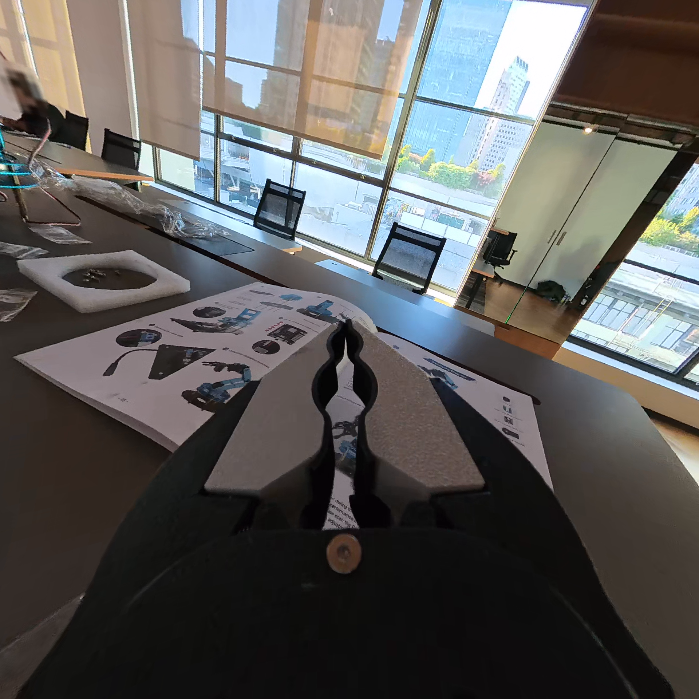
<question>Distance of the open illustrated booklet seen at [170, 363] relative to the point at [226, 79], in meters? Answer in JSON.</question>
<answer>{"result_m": 4.728}</answer>
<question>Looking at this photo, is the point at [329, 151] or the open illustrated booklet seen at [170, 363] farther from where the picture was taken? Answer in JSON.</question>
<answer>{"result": "point at [329, 151]"}</answer>
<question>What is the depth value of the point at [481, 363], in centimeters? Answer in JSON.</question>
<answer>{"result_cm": 41.1}</answer>
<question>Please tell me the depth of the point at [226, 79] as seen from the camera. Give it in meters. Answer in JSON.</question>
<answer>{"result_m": 3.466}</answer>
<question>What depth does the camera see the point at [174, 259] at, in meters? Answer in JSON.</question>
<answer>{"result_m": 0.447}</answer>
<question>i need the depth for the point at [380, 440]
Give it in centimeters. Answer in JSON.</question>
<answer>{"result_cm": 7.5}</answer>
